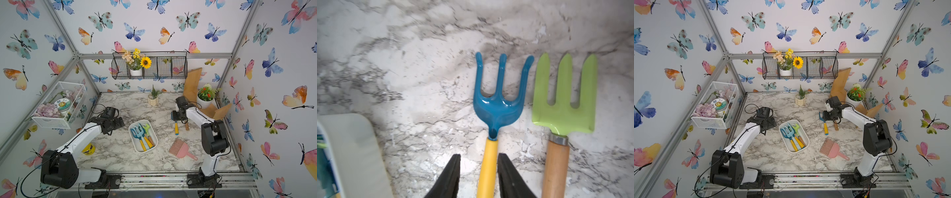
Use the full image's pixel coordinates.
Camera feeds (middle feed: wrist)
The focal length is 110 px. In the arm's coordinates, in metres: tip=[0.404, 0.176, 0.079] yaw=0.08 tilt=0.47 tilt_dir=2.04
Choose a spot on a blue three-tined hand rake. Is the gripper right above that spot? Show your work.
Blue three-tined hand rake: at (499, 106)
Spot straight below the gripper: (485, 132)
Offset right in the image ≈ 0.019 m
Offset up in the image ≈ 0.040 m
Image right, in the arm's axes = (cos(yaw), sin(yaw)) = (cos(0.08), sin(0.08)) = (0.997, 0.080)
Image up, in the arm's axes = (-sin(yaw), cos(yaw)) = (-0.080, 0.997)
Move = offset right × image right + offset up × image up = 0.019 × (0.997, 0.080) + 0.040 × (-0.080, 0.997) = (0.016, 0.041) m
New position = tip + move = (0.404, 0.176) + (0.016, 0.041) = (0.420, 0.217) m
Distance to move = √(0.016² + 0.041²) = 0.044 m
Lined up (within 0.02 m)? 0.044 ≥ 0.02, so no
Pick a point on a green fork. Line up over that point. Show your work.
Green fork: at (563, 109)
Spot straight below the gripper: (485, 132)
Offset right in the image ≈ 0.098 m
Offset up in the image ≈ 0.037 m
Image right, in the arm's axes = (cos(yaw), sin(yaw)) = (cos(0.08), sin(0.08)) = (0.997, 0.080)
Image up, in the arm's axes = (-sin(yaw), cos(yaw)) = (-0.080, 0.997)
Move = offset right × image right + offset up × image up = 0.098 × (0.997, 0.080) + 0.037 × (-0.080, 0.997) = (0.095, 0.045) m
New position = tip + move = (0.404, 0.176) + (0.095, 0.045) = (0.499, 0.221) m
Distance to move = √(0.095² + 0.045²) = 0.105 m
Lined up before the move (within 0.02 m)? 0.105 ≥ 0.02, so no
